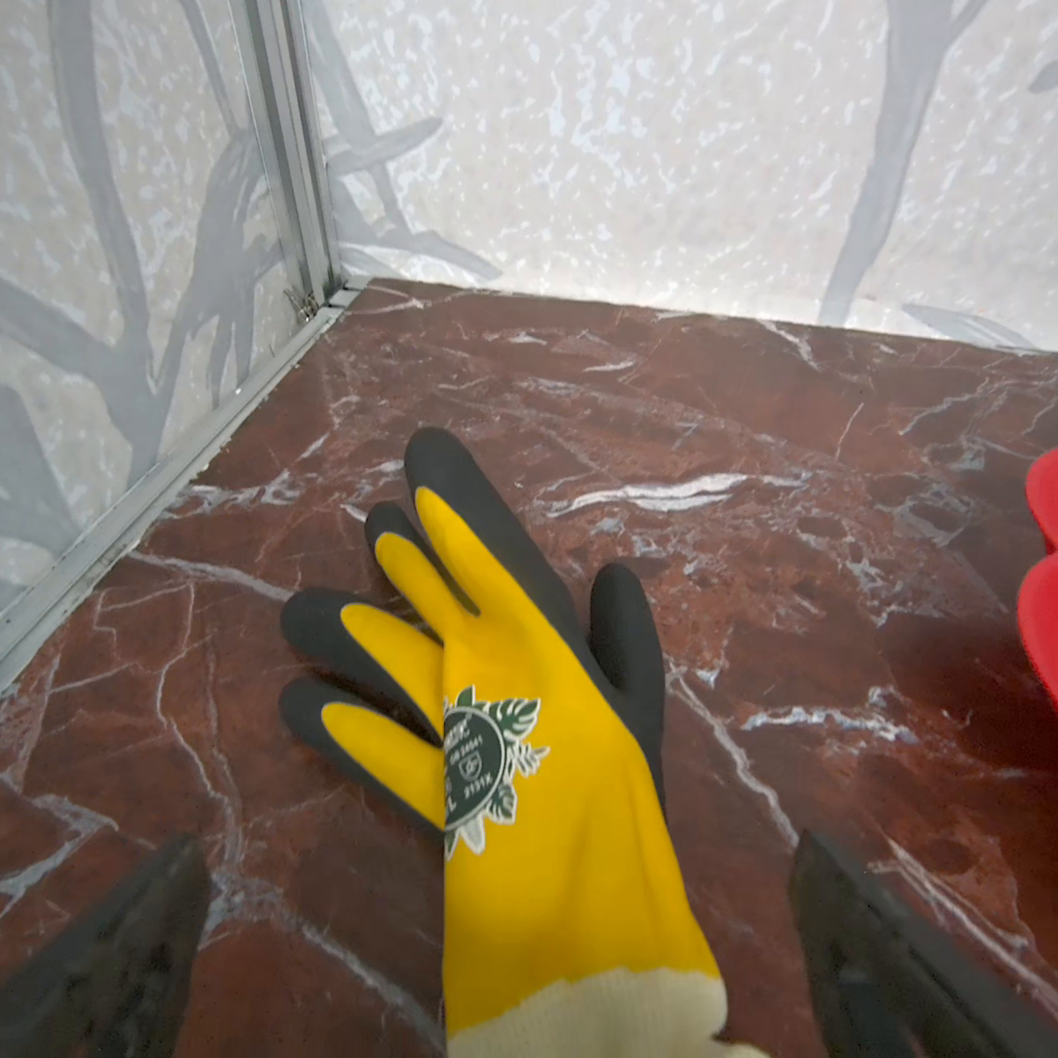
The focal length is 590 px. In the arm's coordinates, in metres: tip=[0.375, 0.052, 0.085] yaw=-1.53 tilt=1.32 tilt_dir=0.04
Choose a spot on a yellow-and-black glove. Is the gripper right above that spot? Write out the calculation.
Yellow-and-black glove: pixel (532, 733)
Going straight down, the gripper lands at: (493, 958)
Offset right in the image ≈ 0.010 m
Offset up in the image ≈ 0.042 m
Image right, in the arm's axes = (cos(yaw), sin(yaw)) = (cos(-1.53), sin(-1.53)) = (0.041, -0.999)
Image up, in the arm's axes = (-sin(yaw), cos(yaw)) = (0.999, 0.041)
Move = offset right * image right + offset up * image up = 0.010 * (0.041, -0.999) + 0.042 * (0.999, 0.041) = (0.042, -0.008) m
New position = tip + move = (0.375, 0.052) + (0.042, -0.008) = (0.417, 0.044) m
Length of the move = sqrt(0.042^2 + (-0.008)^2) = 0.043 m
Lined up (within 0.02 m)? 0.043 >= 0.02, so no
